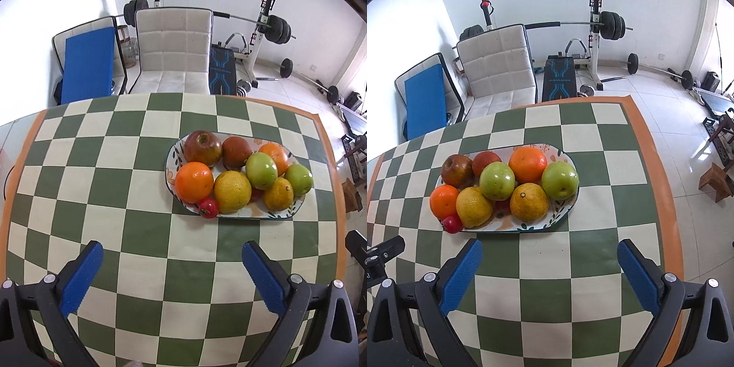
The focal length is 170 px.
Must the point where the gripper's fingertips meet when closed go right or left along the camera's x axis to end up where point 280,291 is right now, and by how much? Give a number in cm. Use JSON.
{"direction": "right", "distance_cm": 5.6}

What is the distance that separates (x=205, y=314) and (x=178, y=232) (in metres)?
0.15

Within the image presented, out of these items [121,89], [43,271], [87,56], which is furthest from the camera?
[121,89]

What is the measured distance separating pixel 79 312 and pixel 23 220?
0.24 metres

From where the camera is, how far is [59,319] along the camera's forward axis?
36mm

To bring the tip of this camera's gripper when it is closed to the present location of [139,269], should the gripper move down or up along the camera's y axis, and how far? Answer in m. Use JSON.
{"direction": "down", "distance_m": 0.097}

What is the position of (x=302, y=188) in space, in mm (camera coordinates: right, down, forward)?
(209, 6, 251)

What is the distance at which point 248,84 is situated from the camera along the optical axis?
1.32m

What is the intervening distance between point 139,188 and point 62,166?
7.49 inches

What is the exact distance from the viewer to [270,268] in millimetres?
77

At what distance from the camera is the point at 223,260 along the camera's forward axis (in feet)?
0.85

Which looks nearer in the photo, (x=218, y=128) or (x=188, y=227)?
(x=188, y=227)

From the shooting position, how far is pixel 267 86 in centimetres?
149.3

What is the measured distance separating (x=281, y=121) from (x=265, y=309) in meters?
0.42

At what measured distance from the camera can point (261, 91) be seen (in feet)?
4.73

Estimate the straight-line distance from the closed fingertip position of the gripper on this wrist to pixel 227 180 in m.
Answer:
0.14

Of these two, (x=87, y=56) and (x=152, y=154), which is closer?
(x=152, y=154)

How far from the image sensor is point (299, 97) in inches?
59.44

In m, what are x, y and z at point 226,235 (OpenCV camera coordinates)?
(0.073, 0.087, 0.274)

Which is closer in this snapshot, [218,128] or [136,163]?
[136,163]

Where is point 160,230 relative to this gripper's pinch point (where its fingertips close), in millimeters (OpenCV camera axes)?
(-28, 35, 144)

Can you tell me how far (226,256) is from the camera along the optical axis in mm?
261

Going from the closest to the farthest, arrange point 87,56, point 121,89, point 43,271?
point 43,271
point 87,56
point 121,89

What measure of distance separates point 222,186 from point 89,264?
198 mm

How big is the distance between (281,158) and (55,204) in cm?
43.7

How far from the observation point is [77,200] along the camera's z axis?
28.2cm

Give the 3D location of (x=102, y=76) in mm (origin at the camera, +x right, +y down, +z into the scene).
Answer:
(-387, -538, 669)
